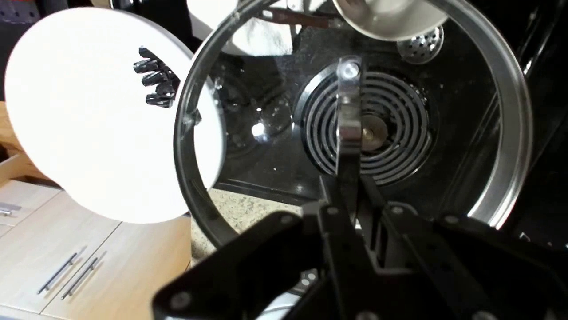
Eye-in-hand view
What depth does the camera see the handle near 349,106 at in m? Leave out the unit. 0.155
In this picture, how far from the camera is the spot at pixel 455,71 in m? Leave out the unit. 0.450
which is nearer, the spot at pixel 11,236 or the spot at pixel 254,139 spot at pixel 254,139
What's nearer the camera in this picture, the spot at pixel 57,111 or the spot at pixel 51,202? spot at pixel 57,111
